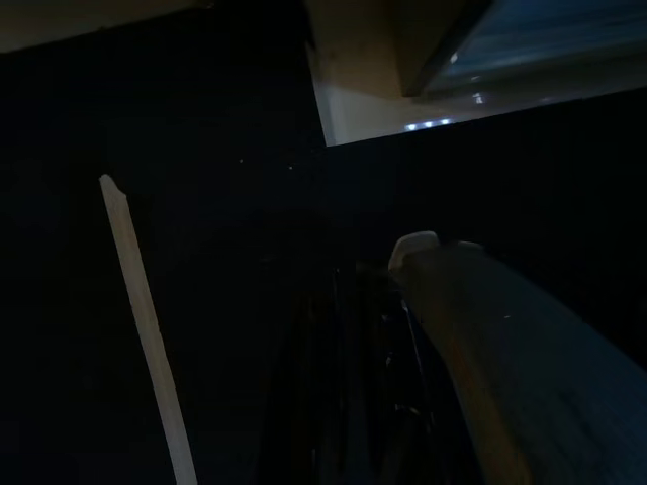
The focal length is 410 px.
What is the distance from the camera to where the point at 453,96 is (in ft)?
1.710

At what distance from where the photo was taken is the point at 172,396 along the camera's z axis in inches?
22.23

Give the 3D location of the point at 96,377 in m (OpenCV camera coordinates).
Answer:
(-0.322, 0.190, 0.566)

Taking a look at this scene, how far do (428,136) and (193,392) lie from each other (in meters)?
0.465

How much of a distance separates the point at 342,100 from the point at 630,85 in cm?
36.5

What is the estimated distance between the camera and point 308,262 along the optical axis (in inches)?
21.40

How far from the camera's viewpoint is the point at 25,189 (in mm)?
540

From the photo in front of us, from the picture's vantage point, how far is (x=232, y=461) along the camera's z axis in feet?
1.880

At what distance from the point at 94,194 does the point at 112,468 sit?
38.7 centimetres

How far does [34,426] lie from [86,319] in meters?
0.175

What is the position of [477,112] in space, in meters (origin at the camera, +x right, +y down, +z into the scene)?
(0.189, -0.163, 0.524)

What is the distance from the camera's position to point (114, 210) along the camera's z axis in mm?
541

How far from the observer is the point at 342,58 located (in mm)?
518

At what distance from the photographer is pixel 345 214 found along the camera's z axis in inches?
21.16

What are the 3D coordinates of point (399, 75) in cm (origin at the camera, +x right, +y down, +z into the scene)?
(8.7, -20.3, 50.5)

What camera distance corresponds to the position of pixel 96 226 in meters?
0.544

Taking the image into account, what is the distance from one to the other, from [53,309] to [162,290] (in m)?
0.156

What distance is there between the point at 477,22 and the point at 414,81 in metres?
0.146
